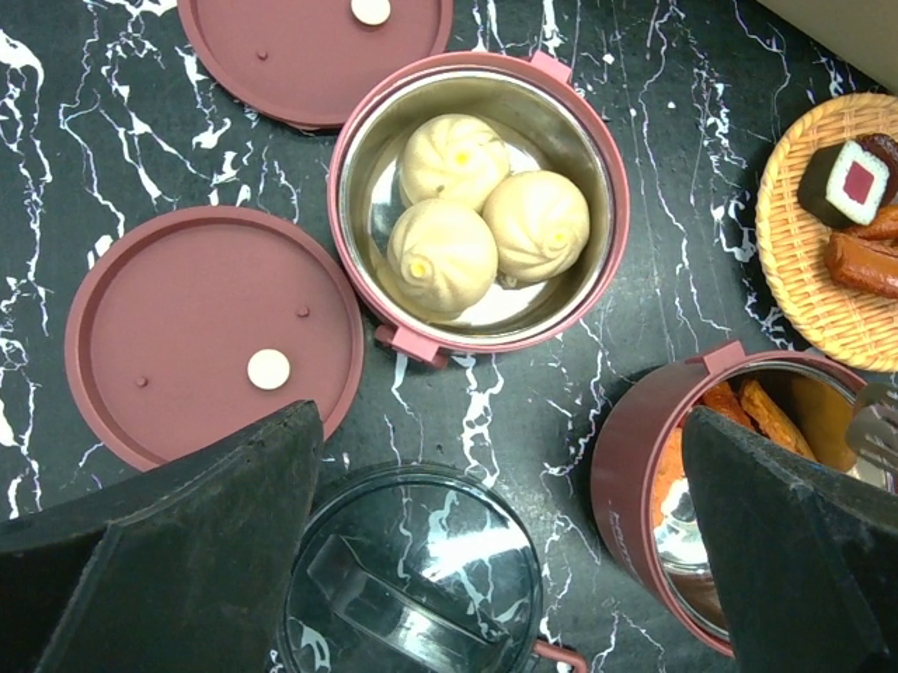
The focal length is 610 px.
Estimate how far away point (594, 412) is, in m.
0.361
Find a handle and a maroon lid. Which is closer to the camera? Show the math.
Handle: pixel (724, 356), depth ~ 27.7 cm
Maroon lid: pixel (216, 288), depth ~ 31.9 cm
Compare the depths: 27.7 < 31.9
Closer to the camera: handle
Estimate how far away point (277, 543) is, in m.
0.121
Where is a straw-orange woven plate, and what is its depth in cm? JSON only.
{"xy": [886, 335], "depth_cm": 38.6}
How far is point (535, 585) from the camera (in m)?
0.347
